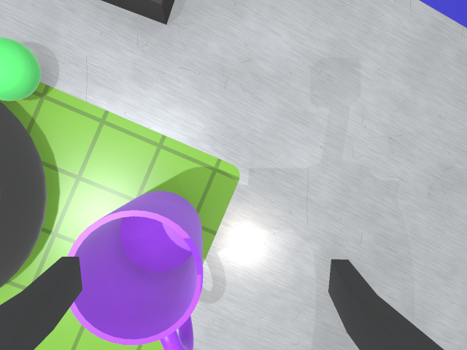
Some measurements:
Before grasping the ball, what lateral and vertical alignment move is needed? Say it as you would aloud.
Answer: left thirteen centimetres and up eight centimetres
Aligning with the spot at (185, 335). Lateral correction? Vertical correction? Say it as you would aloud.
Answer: left two centimetres and down eight centimetres
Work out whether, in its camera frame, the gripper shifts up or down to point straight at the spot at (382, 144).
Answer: up
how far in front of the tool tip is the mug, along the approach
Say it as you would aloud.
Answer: eleven centimetres
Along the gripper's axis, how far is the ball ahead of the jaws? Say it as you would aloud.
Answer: eleven centimetres
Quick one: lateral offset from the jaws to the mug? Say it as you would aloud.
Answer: left six centimetres
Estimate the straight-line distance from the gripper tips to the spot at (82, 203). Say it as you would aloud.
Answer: seventeen centimetres
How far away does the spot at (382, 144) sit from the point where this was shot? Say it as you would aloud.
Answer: thirty centimetres
